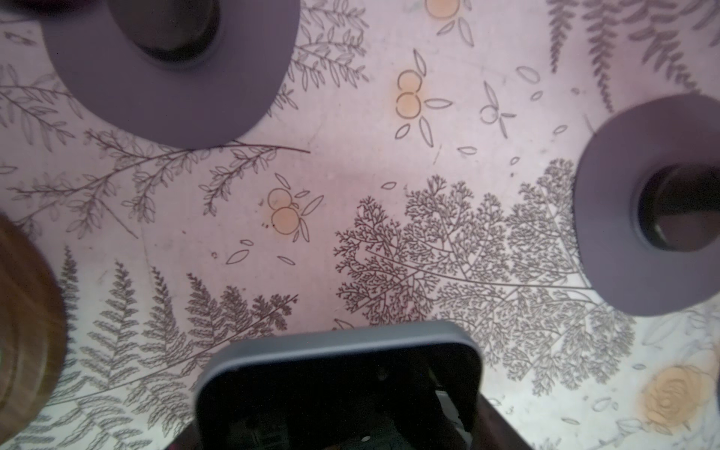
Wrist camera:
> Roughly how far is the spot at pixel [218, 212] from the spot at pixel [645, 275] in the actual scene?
17.4 centimeters
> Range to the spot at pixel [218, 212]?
9.3 centimeters
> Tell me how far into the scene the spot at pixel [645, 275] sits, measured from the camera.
10.5 centimeters
